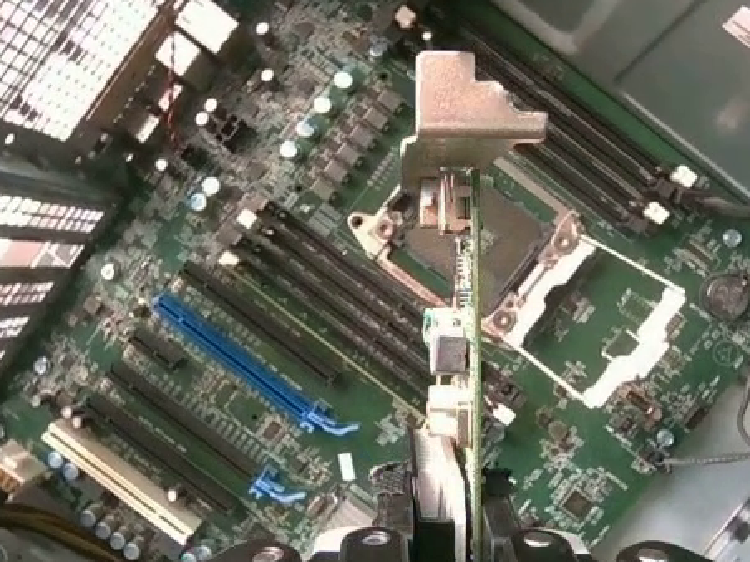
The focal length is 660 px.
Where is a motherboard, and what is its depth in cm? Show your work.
Pixel: (224, 377)
Opposite edges: (145, 154), (617, 517)
Size in pixels = sqrt((617 - 145)^2 + (517 - 154)^2) = 595 px
Physical size ≈ 28.9 cm
Depth = focal length * physical size / size in pixels = 660 * 28.9 / 595 = 32.1 cm
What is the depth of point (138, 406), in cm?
32.1
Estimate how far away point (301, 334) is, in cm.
31.3
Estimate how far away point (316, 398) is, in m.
0.318
